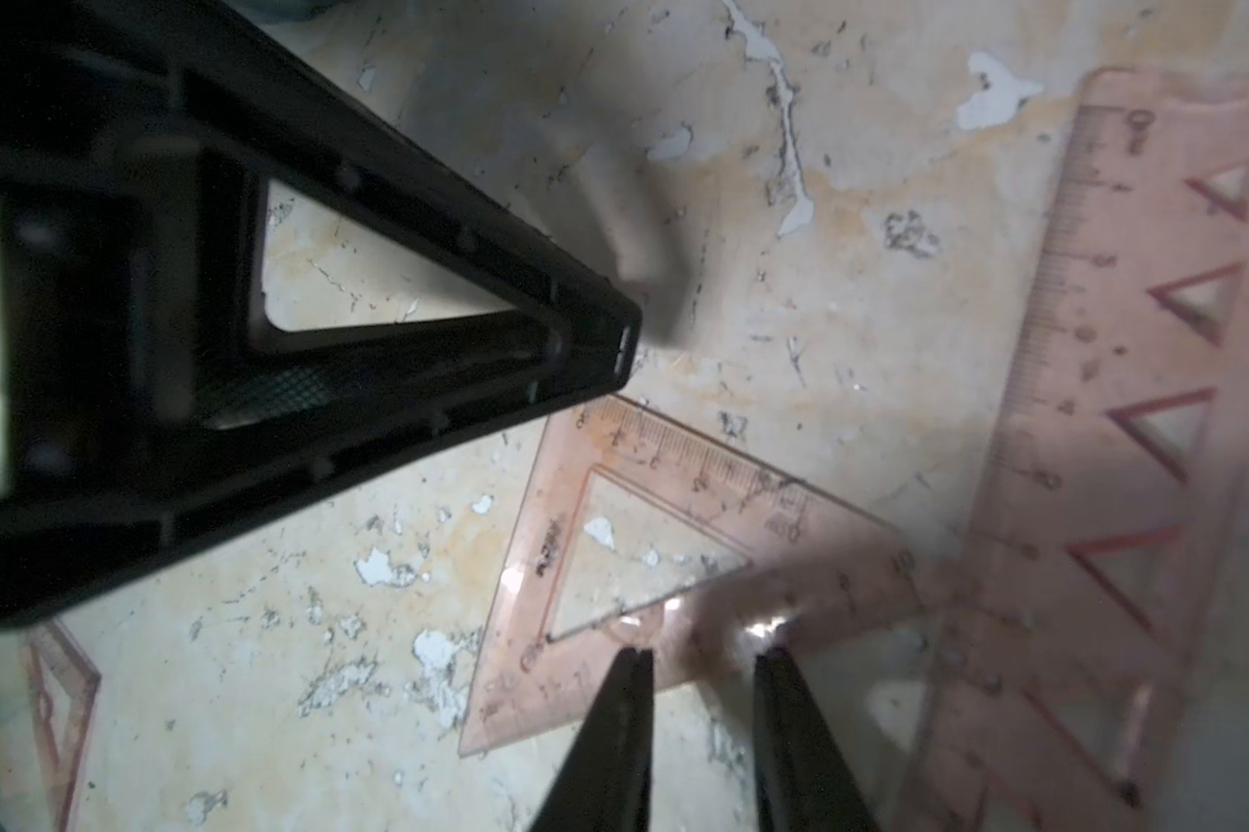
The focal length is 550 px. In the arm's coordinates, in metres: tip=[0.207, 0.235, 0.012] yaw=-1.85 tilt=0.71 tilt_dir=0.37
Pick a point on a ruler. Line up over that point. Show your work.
Ruler: at (1199, 179)
Spot straight below the gripper: (718, 658)
Gap right in the picture ≈ 0.072 m
Gap up in the picture ≈ 0.074 m
Picture right, in the arm's axes = (cos(yaw), sin(yaw)) = (cos(-1.85), sin(-1.85)) = (-0.276, -0.961)
Picture up, in the arm's axes = (-sin(yaw), cos(yaw)) = (0.961, -0.276)
Move = gap right × picture right + gap up × picture up = 0.072 × (-0.276, -0.961) + 0.074 × (0.961, -0.276) = (0.051, -0.090) m
Target = tip + move = (0.207, 0.235) + (0.051, -0.090) = (0.258, 0.145) m
Distance to move = √(0.051² + (-0.090)²) = 0.103 m
Lined up already (within 0.02 m)? 0.103 ≥ 0.02, so no
